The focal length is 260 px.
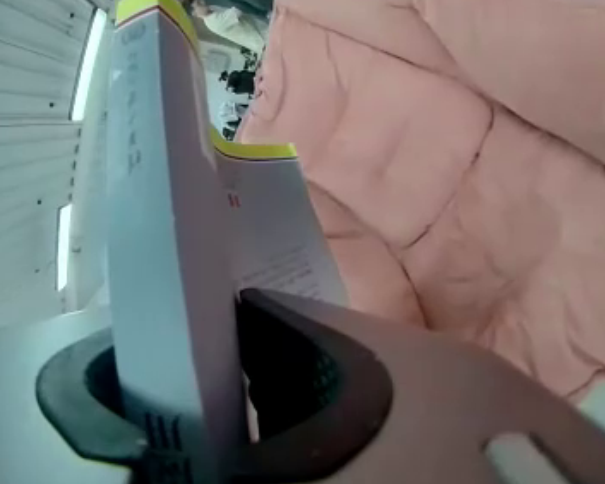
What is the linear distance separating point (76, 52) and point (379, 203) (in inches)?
131.56

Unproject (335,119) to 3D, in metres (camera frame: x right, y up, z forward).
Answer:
(0.085, 0.269, 0.559)

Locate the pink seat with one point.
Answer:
(521, 177)

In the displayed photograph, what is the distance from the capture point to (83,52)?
4.631 ft

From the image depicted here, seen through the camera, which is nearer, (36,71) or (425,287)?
(425,287)

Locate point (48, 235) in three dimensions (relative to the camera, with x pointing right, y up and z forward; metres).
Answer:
(-3.245, -0.153, 2.424)

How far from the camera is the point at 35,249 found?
2.194 m

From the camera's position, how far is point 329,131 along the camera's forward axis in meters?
0.578

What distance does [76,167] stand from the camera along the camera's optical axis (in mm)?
2542

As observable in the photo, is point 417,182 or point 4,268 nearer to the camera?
point 417,182

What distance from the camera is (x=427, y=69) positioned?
1.389 feet

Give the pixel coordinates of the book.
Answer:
[163,246]

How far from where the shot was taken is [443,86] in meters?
0.429

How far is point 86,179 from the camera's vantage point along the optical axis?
2.689 m

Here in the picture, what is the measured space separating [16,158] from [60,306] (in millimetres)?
3029

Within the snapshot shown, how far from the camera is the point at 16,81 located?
1.021 m

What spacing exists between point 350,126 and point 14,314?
160.23 inches

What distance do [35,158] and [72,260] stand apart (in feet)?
6.748

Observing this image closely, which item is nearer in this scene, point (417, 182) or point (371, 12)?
point (371, 12)
